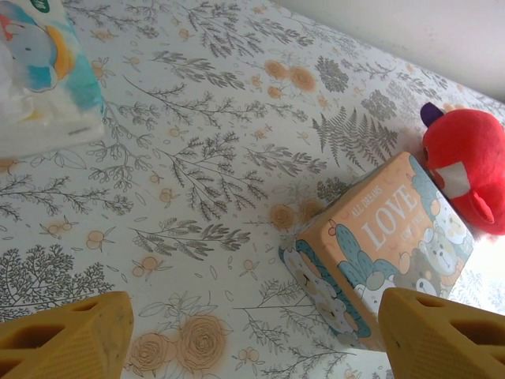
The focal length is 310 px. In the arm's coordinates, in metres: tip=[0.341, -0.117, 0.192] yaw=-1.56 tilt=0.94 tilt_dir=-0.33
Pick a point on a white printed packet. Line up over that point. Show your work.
White printed packet: pixel (39, 71)
Spot straight below the gripper: (160, 320)
Gap right in the picture: about -0.112 m
Gap up in the picture: about 0.163 m
Picture right, in the arm's axes = (cos(yaw), sin(yaw)) = (cos(-1.56), sin(-1.56)) = (0.011, -1.000)
Picture up, in the arm's axes = (-sin(yaw), cos(yaw)) = (1.000, 0.011)
Move = gap right * picture right + gap up * picture up = -0.112 * (0.011, -1.000) + 0.163 * (1.000, 0.011) = (0.162, 0.114) m
Target = tip + move = (0.341, -0.117) + (0.162, 0.114) = (0.503, -0.003) m
Distance to move = sqrt(0.162^2 + 0.114^2) = 0.198 m
Lined up before moving (within 0.02 m)? 0.198 >= 0.02, so no
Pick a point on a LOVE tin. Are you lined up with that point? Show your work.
LOVE tin: pixel (394, 244)
Spot straight below the gripper: (160, 320)
Gap right in the picture: about 0.192 m
Gap up in the picture: about 0.063 m
Picture right, in the arm's axes = (cos(yaw), sin(yaw)) = (cos(-1.56), sin(-1.56)) = (0.011, -1.000)
Picture up, in the arm's axes = (-sin(yaw), cos(yaw)) = (1.000, 0.011)
Move = gap right * picture right + gap up * picture up = 0.192 * (0.011, -1.000) + 0.063 * (1.000, 0.011) = (0.065, -0.191) m
Target = tip + move = (0.341, -0.117) + (0.065, -0.191) = (0.406, -0.308) m
Distance to move = sqrt(0.065^2 + (-0.191)^2) = 0.202 m
Lined up (within 0.02 m)? 0.202 >= 0.02, so no
